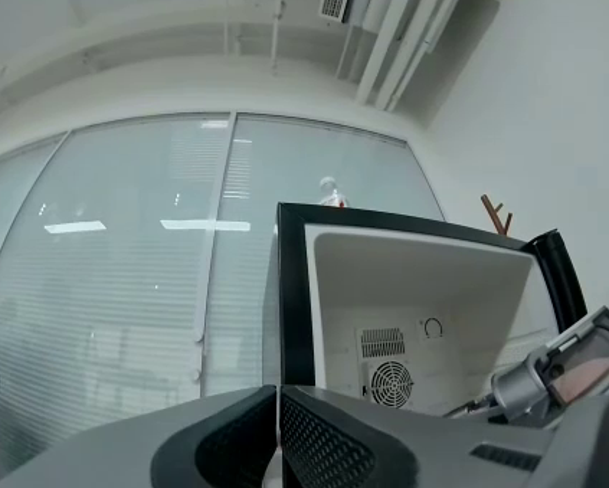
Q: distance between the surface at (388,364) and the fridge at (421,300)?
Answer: 5.1in.
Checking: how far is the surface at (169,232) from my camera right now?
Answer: 26.7in.
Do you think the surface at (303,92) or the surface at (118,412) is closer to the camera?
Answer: The surface at (118,412).
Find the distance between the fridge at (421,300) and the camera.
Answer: 14.3in.
